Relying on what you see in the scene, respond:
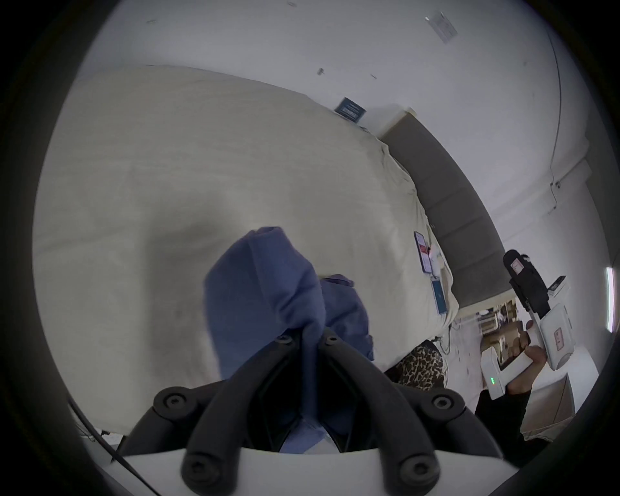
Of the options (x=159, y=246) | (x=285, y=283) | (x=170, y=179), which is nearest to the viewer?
(x=285, y=283)

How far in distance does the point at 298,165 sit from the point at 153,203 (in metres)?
0.335

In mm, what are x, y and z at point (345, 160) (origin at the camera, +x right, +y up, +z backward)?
(120, 303, -577)

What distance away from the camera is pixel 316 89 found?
2.516 ft

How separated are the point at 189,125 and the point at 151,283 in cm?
35.6

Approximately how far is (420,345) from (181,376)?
0.614 m

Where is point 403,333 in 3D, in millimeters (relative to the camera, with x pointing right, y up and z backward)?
(243, -221, -407)

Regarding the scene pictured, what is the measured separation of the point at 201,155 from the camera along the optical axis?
0.949ft

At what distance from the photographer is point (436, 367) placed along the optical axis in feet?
1.236

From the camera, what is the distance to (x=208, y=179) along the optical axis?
0.280 m

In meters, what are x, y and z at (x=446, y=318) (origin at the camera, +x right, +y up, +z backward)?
(0.530, -0.273, -0.554)

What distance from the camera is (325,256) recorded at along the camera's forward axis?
1.174 ft

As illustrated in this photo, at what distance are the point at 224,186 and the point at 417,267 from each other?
0.610 meters

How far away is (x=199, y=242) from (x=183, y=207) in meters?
0.067

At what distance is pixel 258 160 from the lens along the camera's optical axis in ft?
1.191

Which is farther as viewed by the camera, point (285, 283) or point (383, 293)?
point (383, 293)

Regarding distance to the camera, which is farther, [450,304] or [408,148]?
[408,148]

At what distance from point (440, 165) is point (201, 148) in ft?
3.208

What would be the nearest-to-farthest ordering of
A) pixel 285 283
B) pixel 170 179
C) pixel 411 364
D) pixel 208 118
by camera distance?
pixel 285 283, pixel 170 179, pixel 208 118, pixel 411 364

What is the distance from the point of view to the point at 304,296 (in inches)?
4.47

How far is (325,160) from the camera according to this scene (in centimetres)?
50.5

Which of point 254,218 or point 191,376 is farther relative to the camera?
point 254,218

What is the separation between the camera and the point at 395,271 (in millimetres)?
473
